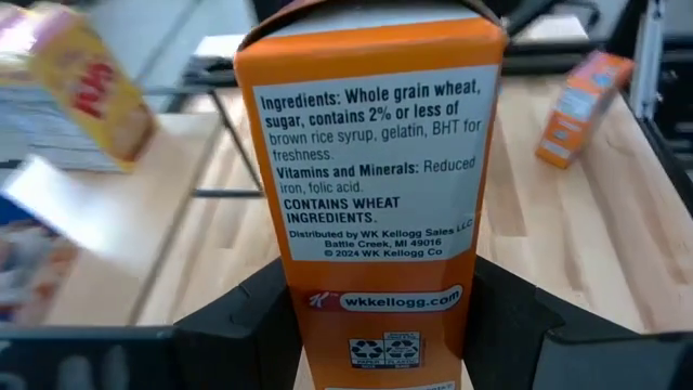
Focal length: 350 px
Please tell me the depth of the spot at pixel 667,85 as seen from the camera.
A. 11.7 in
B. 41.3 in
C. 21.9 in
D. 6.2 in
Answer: C. 21.9 in
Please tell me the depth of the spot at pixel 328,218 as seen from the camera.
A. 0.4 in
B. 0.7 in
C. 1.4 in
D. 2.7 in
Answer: D. 2.7 in
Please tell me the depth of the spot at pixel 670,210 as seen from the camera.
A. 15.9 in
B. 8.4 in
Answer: A. 15.9 in
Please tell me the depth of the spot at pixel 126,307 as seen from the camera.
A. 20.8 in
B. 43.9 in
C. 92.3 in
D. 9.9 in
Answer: D. 9.9 in
